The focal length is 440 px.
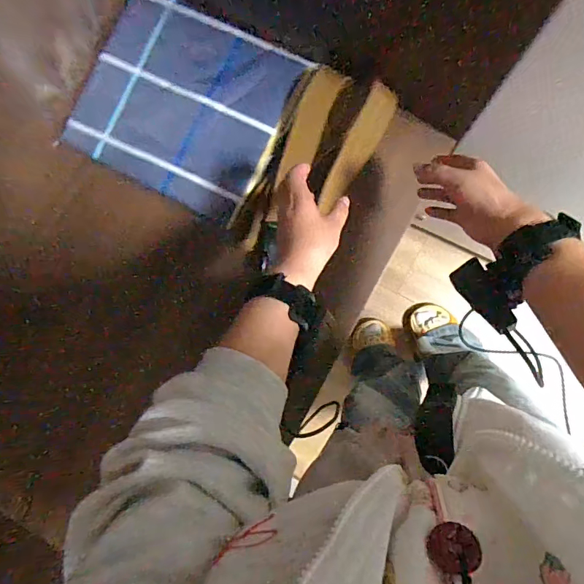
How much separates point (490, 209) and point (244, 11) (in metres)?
0.470

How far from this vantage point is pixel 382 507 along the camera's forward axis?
19.8cm

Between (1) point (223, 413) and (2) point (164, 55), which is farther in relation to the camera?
(2) point (164, 55)

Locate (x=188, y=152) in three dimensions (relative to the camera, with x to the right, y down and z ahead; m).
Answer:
(-0.146, -0.198, 0.628)

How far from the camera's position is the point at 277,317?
14.65 inches

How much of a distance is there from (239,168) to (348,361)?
0.697m

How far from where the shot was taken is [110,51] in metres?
0.632

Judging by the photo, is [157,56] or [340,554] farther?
[157,56]

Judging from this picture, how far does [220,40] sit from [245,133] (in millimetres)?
125

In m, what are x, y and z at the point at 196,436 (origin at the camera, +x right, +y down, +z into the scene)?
(-0.059, 0.089, 0.272)

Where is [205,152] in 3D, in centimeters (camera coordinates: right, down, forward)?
(-12.3, -19.9, 63.1)

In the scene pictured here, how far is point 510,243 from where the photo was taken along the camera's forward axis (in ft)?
1.225

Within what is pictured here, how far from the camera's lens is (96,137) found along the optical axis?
63.0 centimetres

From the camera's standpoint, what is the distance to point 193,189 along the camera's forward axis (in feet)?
2.039

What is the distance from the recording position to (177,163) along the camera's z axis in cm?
62.7

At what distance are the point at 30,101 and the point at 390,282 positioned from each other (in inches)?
36.46

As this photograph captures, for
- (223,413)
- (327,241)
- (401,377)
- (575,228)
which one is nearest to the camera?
(223,413)

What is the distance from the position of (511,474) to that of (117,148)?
0.628 metres

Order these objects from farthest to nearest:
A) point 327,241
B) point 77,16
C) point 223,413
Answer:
point 77,16 → point 327,241 → point 223,413

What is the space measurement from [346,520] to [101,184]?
0.664 m

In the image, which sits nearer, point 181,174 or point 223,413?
point 223,413

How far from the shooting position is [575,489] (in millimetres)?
166

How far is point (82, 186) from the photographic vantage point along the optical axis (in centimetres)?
68.6
